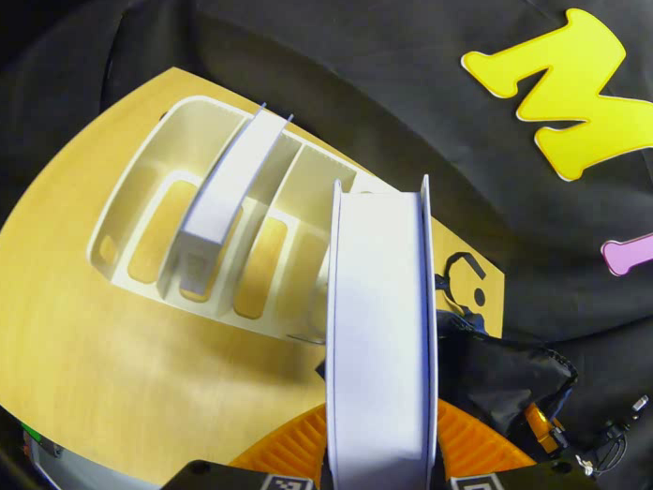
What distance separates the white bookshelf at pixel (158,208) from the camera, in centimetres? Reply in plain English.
The white bookshelf at pixel (158,208) has a depth from the camera of 37.5cm.
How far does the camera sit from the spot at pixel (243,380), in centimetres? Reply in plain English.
The distance between the lens and the spot at pixel (243,380) is 37.2cm.
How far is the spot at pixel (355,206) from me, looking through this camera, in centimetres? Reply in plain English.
The spot at pixel (355,206) is at a depth of 12.8cm.
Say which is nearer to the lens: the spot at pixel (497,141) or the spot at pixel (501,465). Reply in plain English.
In the comparison between the spot at pixel (497,141) and the spot at pixel (501,465), the closer to the camera is the spot at pixel (501,465).
